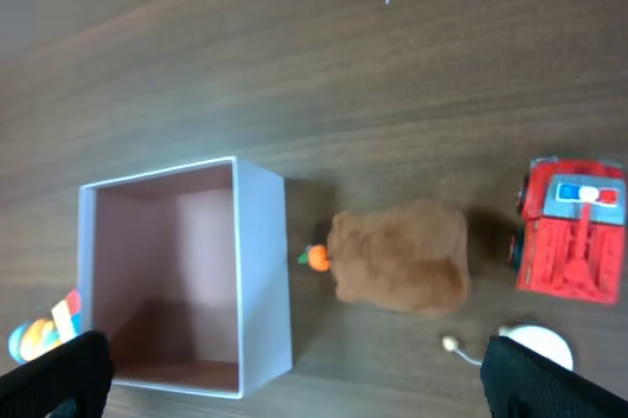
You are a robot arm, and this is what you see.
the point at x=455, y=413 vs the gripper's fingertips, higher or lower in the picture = lower
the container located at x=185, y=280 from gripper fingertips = 36.9 centimetres
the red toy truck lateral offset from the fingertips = 16.6 centimetres to the right
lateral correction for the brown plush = 7.1 centimetres to the right
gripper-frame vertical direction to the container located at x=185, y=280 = down
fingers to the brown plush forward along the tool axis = 16.4 centimetres
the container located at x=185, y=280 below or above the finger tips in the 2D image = above
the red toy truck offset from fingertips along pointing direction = 13.5 centimetres
